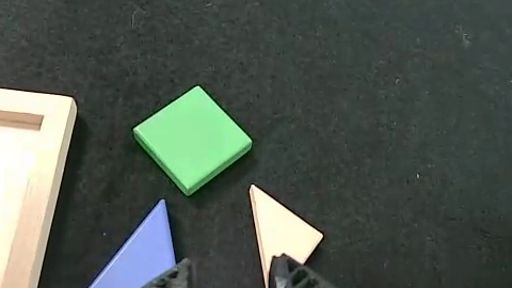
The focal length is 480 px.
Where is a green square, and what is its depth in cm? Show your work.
Position in the image: (191, 138)
Endpoints: (165, 108), (222, 171)
Size in the image = √((222 - 165)² + (171 - 108)²) = 85 px
Actual size ≈ 3.6 cm
Depth = focal length × actual size / size in the image = 480 × 3.6 / 85 = 20.3 cm
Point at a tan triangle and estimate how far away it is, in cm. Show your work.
Position in the image: (283, 234)
Endpoints: (258, 238), (314, 229)
Size in the image = √((314 - 258)² + (238 - 229)²) = 57 px
Actual size ≈ 2.3 cm
Depth = focal length × actual size / size in the image = 480 × 2.3 / 57 = 19.4 cm
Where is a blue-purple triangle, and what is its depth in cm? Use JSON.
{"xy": [143, 258], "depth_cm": 17.8}
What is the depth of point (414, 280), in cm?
19.3
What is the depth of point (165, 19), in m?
0.230
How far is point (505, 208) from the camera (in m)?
0.210
